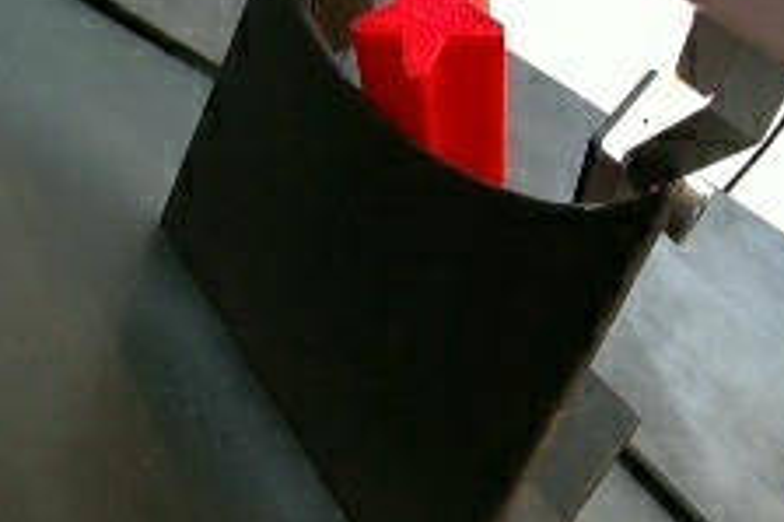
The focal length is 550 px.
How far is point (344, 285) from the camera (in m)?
0.124
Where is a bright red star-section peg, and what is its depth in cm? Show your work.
Pixel: (432, 57)
Edges: (362, 73), (502, 73)
Size in pixels = 502 - 362 = 140 px
True size ≈ 3.2 cm
Depth = focal length * true size / size in pixels = 550 * 3.2 / 140 = 12.6 cm
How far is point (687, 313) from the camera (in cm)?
34.2
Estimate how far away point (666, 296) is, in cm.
35.0
